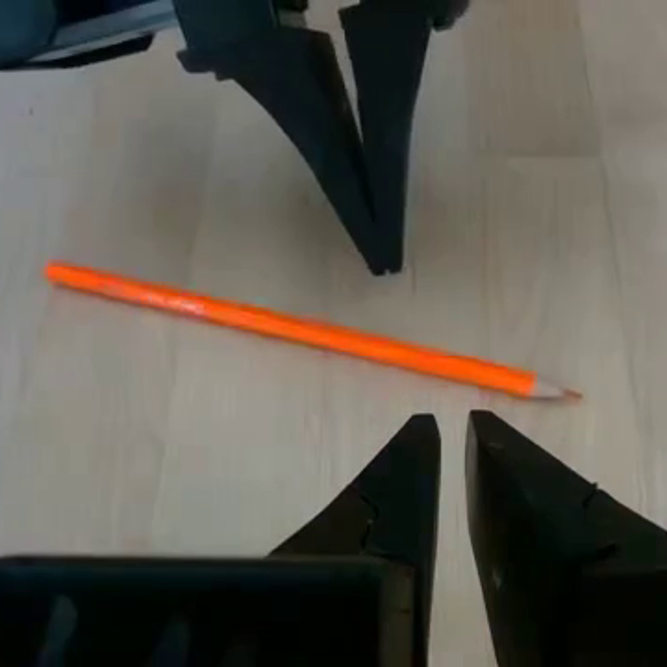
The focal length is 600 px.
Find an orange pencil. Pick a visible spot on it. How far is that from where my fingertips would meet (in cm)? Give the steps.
Where the fingertips would meet: pixel (450, 444), depth ≈ 11.0 cm
Orange pencil: pixel (473, 371), depth ≈ 18.4 cm
Forward = object depth − fingertip depth = 18.4 − 11.0 = 7.4 cm
Right of the fingertips ≈ 1.4 cm
Down from the fingertips ≈ -0.9 cm
Straight-line distance = √(forward² + right² + down²) = √(7.4² + 1.4² + (-0.9)²) = 7.6 cm
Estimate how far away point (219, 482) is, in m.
0.175
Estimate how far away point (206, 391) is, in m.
0.185
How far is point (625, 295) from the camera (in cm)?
19.7
